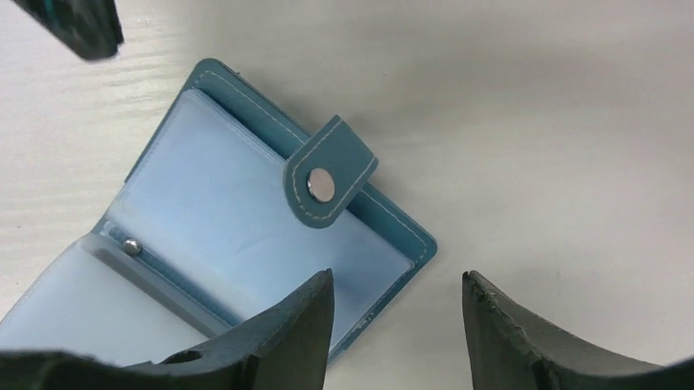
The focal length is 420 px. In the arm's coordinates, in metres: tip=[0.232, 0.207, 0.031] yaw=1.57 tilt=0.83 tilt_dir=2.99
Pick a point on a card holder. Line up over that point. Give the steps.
Card holder: at (216, 234)
Where the gripper would land: (394, 275)
Error right in the image ≈ -0.065 m
Error up in the image ≈ 0.015 m
Image right, in the arm's axes = (cos(yaw), sin(yaw)) = (cos(1.57), sin(1.57)) = (0.001, 1.000)
Image up, in the arm's axes = (-sin(yaw), cos(yaw)) = (-1.000, 0.001)
Move = error right * image right + error up * image up = -0.065 * (0.001, 1.000) + 0.015 * (-1.000, 0.001) = (-0.015, -0.065) m
Target = tip + move = (0.232, 0.207) + (-0.015, -0.065) = (0.217, 0.142) m
Distance to move = sqrt((-0.015)^2 + (-0.065)^2) = 0.067 m
Lined up to begin with (within 0.02 m)? 0.067 >= 0.02, so no
